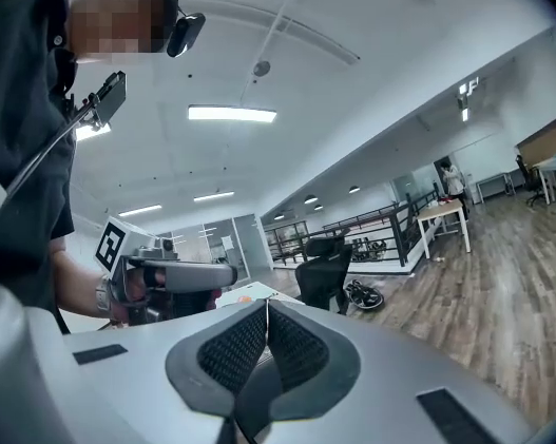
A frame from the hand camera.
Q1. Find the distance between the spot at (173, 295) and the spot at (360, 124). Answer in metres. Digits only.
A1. 2.97

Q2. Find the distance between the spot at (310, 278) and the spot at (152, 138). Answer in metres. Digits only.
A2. 3.62

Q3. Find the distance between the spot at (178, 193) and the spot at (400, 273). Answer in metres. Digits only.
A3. 5.98

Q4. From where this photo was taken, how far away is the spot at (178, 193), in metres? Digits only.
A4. 4.61

